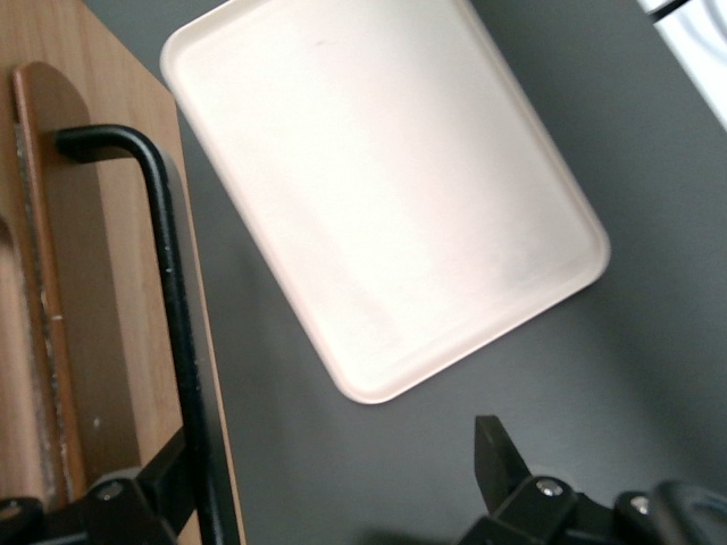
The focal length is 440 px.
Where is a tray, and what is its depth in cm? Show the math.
Pixel: (415, 210)
Endpoints: (252, 233), (515, 82)
Size in pixels = √((515 − 252)² + (233 − 82)²) = 303 px
Real size ≈ 28.0 cm
Depth = focal length × real size ÷ size in pixels = 440 × 28.0 ÷ 303 = 40.7 cm
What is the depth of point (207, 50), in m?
0.403
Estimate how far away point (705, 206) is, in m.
0.403
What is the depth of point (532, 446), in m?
0.394
